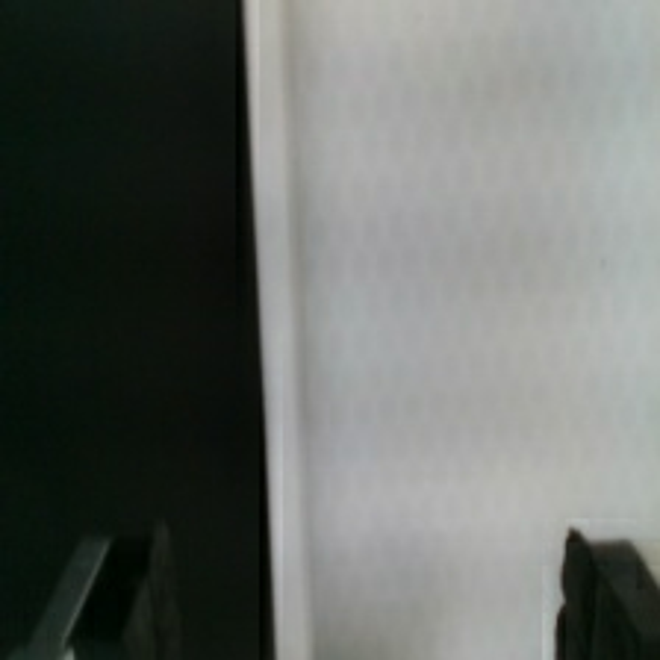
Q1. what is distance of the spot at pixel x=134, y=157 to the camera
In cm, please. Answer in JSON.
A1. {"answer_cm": 12.0}

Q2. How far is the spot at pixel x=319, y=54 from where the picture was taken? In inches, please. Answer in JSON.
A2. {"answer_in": 4.6}

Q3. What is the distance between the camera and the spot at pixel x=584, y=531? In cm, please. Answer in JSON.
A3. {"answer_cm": 13.3}

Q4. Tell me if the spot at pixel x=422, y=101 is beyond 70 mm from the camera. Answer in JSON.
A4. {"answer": true}

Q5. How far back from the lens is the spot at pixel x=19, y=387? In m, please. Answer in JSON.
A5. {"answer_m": 0.128}

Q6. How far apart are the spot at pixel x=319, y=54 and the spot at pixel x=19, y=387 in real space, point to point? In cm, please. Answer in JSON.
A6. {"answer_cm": 9.6}

